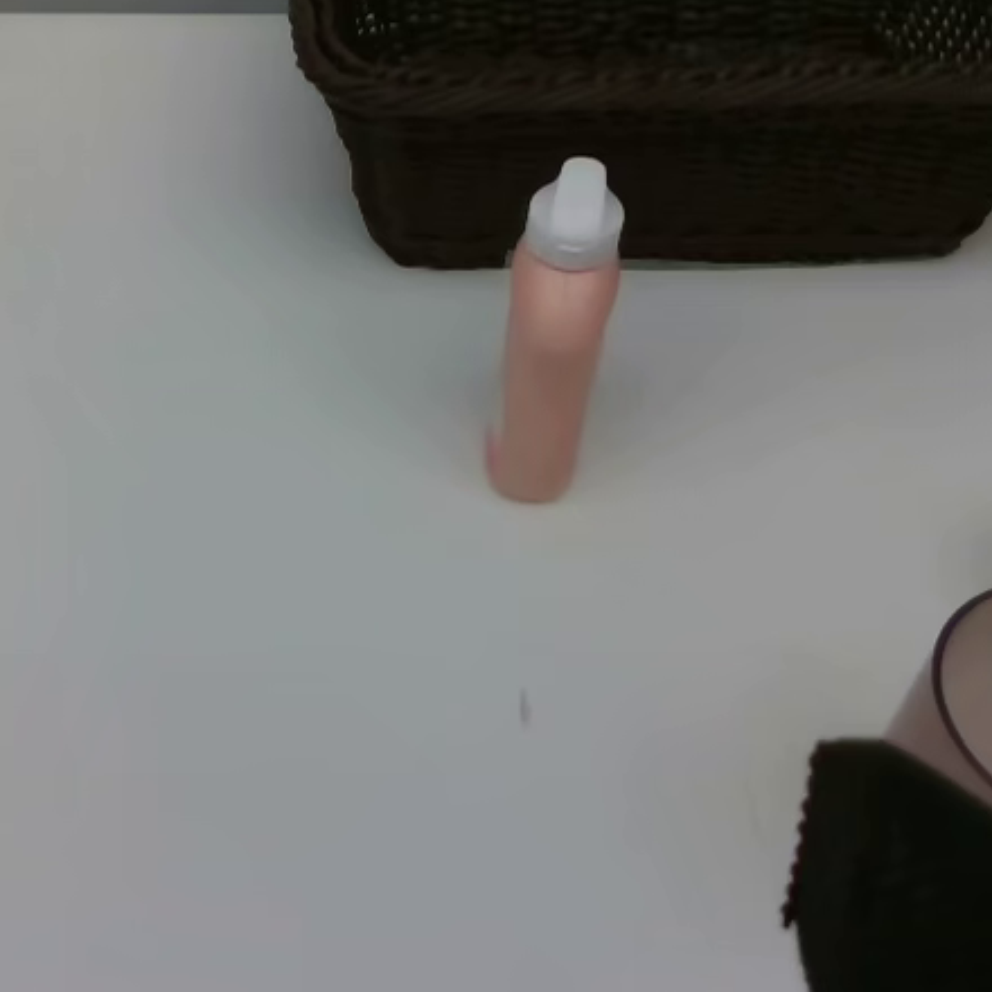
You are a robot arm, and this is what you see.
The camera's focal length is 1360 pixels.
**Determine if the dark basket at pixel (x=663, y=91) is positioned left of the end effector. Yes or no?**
No

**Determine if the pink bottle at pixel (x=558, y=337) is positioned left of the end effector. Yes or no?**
No

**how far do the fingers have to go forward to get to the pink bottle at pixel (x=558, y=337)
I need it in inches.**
Roughly 11.2in

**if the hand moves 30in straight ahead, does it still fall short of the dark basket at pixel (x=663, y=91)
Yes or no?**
No

